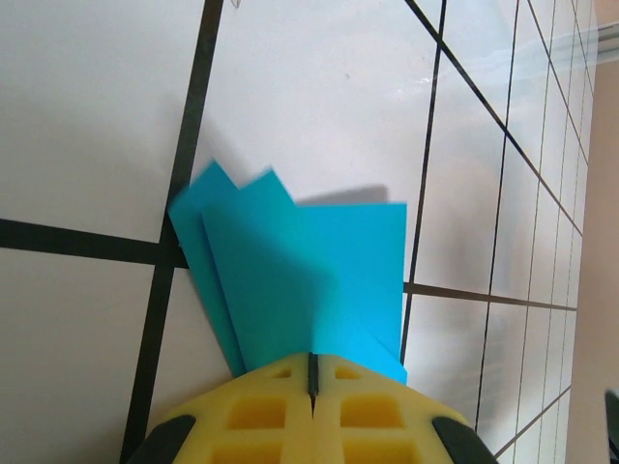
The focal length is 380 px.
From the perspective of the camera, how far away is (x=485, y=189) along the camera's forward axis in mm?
204

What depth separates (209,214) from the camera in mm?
75

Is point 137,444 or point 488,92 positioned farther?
point 488,92

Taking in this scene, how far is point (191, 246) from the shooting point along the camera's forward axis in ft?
0.24

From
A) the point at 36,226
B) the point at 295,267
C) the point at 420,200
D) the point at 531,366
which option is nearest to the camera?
the point at 36,226

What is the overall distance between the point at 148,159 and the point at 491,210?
7.75 inches

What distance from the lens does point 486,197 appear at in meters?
0.21

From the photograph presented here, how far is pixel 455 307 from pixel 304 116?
126 millimetres

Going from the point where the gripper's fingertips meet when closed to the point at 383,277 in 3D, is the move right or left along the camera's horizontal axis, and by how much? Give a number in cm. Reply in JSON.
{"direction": "right", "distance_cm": 2.3}

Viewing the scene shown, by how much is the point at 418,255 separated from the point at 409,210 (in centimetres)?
1.9

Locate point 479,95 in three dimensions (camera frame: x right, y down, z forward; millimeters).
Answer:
(87, -70, 192)

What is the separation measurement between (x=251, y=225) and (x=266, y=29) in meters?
0.04

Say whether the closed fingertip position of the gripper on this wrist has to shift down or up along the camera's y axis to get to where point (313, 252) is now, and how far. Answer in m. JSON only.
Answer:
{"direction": "up", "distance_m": 0.030}

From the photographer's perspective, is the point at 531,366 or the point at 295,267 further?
the point at 531,366

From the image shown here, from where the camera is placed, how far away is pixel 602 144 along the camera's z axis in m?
0.57

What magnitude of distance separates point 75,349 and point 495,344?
235 millimetres

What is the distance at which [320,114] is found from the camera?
10.1 centimetres

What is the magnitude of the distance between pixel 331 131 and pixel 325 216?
24mm

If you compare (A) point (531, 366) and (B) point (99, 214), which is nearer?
(B) point (99, 214)

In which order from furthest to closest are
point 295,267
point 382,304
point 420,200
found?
point 420,200, point 382,304, point 295,267

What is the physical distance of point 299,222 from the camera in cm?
9.0

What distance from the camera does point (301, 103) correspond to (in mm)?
96

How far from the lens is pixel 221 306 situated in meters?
0.08

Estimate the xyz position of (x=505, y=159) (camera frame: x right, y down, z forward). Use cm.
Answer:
(12.0, -4.6, 23.0)

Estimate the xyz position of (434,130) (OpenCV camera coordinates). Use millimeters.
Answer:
(51, -42, 154)

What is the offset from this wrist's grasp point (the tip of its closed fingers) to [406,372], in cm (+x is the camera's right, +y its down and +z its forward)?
(3.5, 1.7, 4.7)

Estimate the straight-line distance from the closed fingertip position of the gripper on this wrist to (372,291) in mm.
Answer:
35
